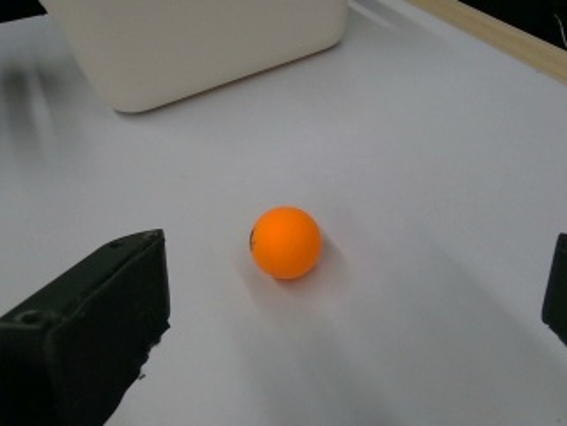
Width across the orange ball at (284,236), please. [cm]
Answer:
About 3.7 cm.
